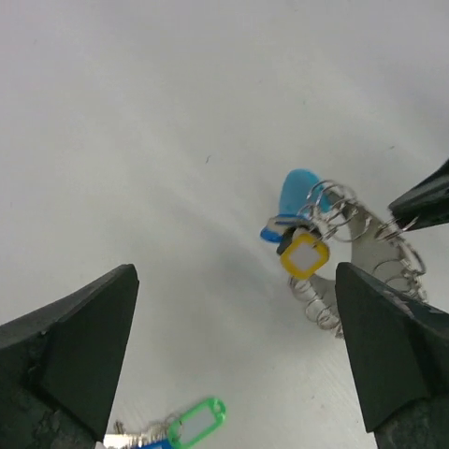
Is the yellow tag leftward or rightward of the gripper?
Right.

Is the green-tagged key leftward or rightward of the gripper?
Left.

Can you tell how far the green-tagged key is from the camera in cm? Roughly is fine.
~29 centimeters.

